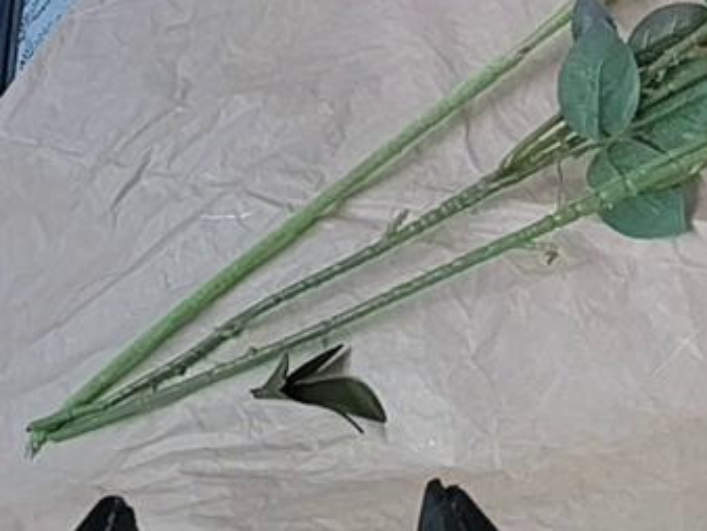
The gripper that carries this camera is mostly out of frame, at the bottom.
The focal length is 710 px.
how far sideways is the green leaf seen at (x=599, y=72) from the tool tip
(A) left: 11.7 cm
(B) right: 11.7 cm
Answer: B
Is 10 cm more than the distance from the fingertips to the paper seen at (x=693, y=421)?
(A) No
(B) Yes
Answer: A
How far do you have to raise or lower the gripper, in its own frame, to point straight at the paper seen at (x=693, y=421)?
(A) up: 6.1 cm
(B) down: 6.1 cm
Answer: B
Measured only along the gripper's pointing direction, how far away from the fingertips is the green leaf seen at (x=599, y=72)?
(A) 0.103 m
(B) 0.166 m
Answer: B
